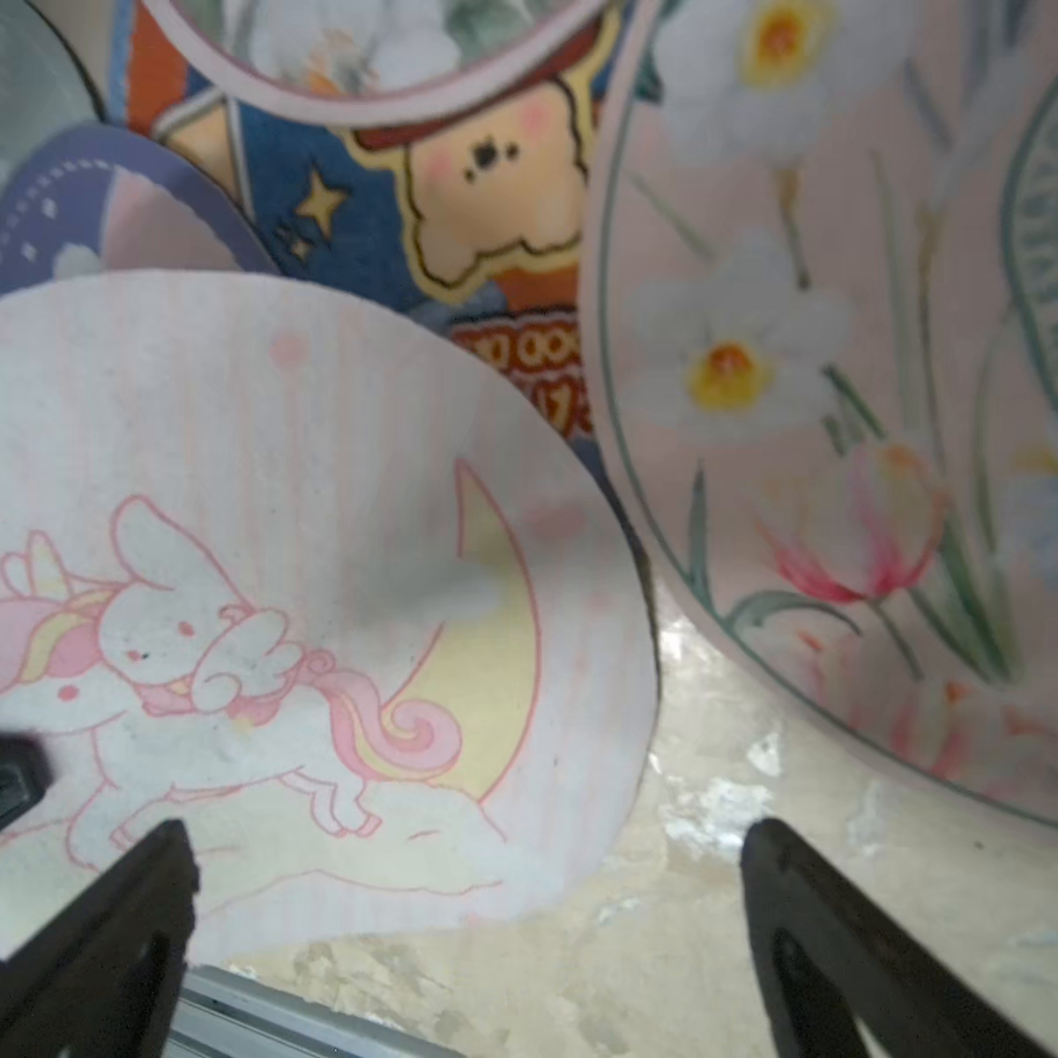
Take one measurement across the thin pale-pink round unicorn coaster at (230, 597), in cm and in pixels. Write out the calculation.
True size ≈ 17.0 cm
Opposite edges: (199, 270), (295, 945)
Size in the image = sqrt((295 - 199)^2 + (945 - 270)^2) = 682 px
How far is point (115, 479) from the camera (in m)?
0.119
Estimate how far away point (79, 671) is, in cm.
13.1
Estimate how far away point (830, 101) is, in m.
0.090
